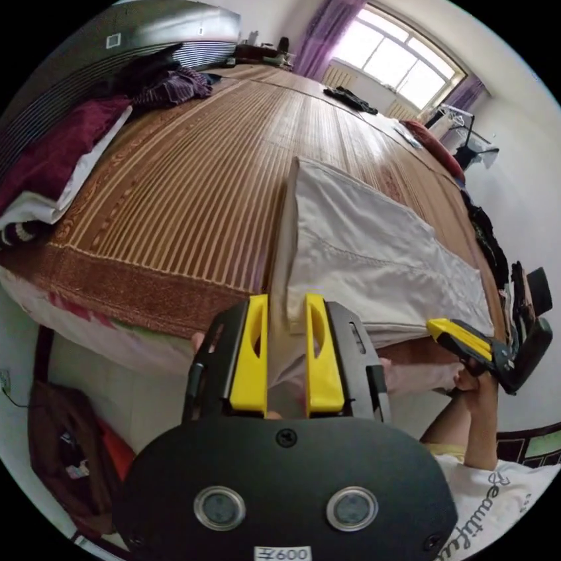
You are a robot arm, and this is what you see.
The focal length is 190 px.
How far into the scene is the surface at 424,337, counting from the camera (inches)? 12.3 inches.
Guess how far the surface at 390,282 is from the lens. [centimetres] 29.7 centimetres.
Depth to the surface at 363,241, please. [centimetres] 30.7 centimetres.
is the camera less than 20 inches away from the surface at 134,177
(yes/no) Yes.
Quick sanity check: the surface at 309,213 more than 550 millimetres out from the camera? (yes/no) No.
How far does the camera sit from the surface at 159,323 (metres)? 0.187 metres.
